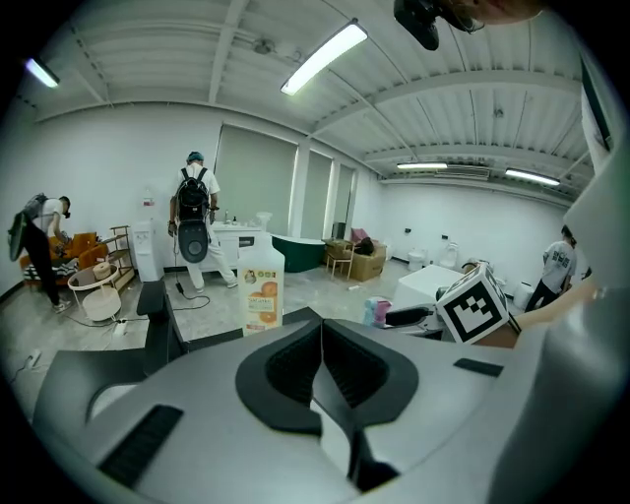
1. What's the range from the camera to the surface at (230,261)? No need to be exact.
The camera is separated from the surface at (230,261) by 2.02m.
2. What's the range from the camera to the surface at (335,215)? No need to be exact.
The camera is separated from the surface at (335,215) by 3.84m.
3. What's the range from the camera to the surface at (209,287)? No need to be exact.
The camera is separated from the surface at (209,287) by 1.73m.
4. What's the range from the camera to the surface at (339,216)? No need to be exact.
The camera is separated from the surface at (339,216) by 3.93m.
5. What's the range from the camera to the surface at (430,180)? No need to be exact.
The camera is separated from the surface at (430,180) by 3.20m.
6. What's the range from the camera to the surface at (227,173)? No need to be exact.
The camera is separated from the surface at (227,173) by 2.14m.
